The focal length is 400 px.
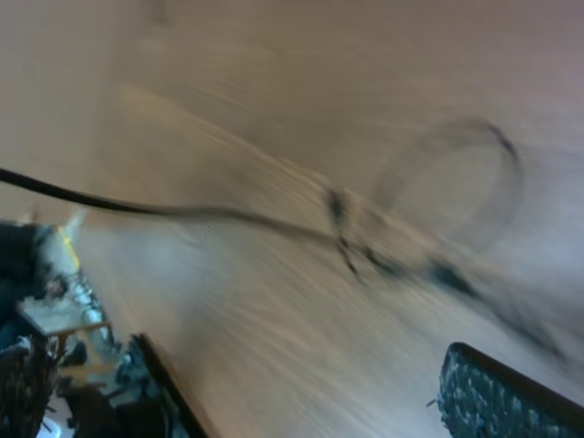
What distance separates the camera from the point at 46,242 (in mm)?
3343

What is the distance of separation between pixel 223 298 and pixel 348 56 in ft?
1.079

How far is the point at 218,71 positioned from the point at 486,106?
0.383 m

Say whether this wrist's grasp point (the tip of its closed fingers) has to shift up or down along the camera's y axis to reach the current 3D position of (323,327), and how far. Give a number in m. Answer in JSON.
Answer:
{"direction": "down", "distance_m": 0.077}

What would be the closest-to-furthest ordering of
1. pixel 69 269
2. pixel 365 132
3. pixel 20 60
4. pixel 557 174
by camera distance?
pixel 557 174 → pixel 365 132 → pixel 20 60 → pixel 69 269

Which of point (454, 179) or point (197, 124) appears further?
point (197, 124)

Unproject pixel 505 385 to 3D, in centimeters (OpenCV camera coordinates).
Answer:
(3.9, 3.0, 7.6)

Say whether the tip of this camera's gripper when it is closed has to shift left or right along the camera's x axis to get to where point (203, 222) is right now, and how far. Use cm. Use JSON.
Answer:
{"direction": "left", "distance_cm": 11.8}

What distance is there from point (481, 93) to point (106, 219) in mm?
704

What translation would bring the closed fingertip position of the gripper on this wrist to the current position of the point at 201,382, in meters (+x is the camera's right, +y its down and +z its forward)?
(-0.114, 0.188, 0.432)

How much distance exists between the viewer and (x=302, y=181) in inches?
17.69

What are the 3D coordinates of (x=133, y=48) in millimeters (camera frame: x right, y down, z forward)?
(-329, -355, 785)

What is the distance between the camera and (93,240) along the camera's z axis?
81.2 centimetres

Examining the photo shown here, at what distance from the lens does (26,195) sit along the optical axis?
79.6 cm

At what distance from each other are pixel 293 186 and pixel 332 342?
17.4 centimetres

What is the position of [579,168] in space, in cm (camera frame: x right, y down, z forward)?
(19.6, -3.5, 29.0)

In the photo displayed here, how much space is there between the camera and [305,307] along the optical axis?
1.401ft

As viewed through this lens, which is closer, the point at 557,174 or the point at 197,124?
the point at 557,174

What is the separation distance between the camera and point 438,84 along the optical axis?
360 millimetres

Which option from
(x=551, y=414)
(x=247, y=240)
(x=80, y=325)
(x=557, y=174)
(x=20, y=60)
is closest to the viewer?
(x=551, y=414)

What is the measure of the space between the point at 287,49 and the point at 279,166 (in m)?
0.147

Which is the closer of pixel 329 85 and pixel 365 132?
pixel 365 132

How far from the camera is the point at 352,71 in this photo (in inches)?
16.57

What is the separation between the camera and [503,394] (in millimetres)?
77

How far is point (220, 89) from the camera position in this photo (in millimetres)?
570

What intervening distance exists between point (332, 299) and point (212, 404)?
24.0cm

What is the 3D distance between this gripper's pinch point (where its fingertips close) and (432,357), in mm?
285
